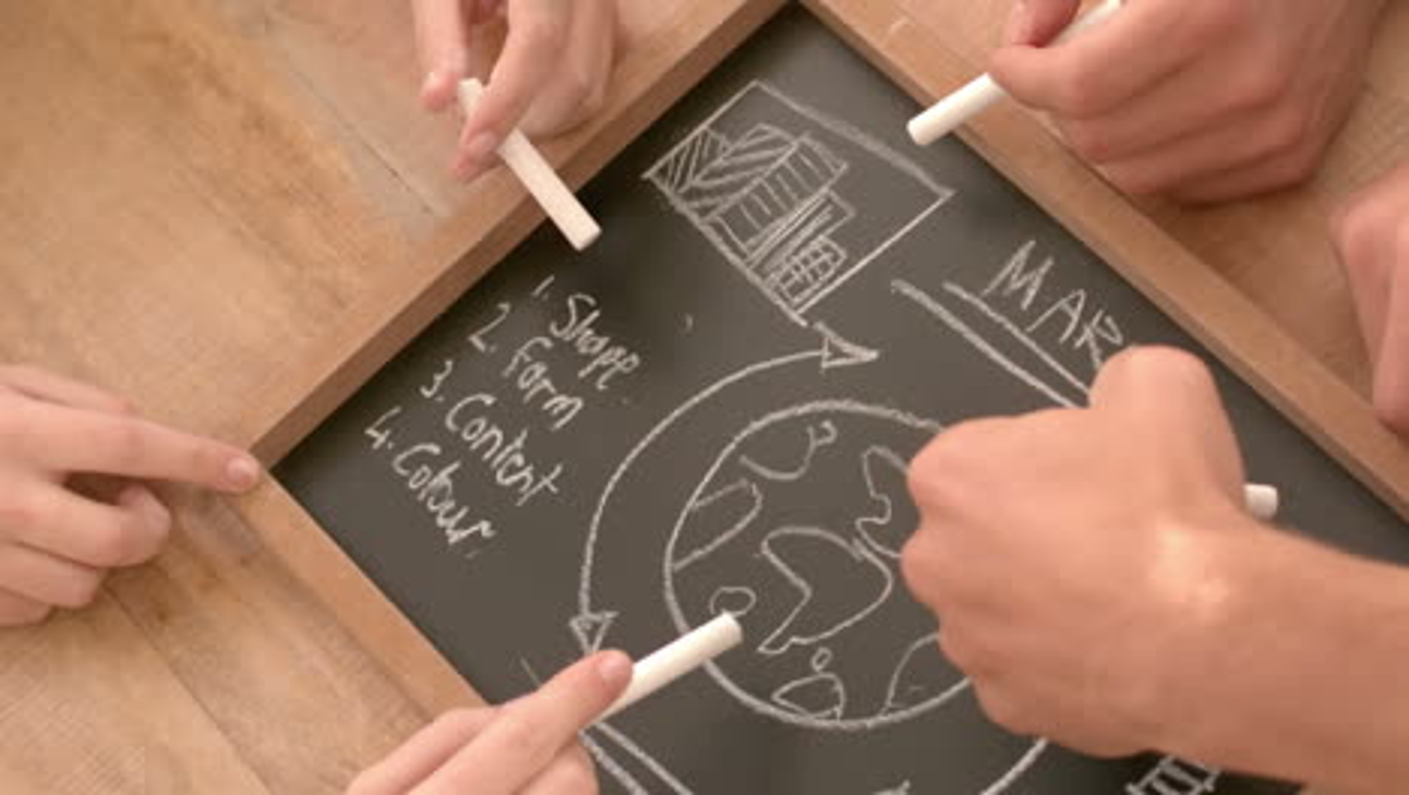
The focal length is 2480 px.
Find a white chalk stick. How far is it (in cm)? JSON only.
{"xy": [540, 179], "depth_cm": 90.5}
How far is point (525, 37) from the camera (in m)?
0.909
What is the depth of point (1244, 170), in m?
0.880
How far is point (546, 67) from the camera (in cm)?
91.0
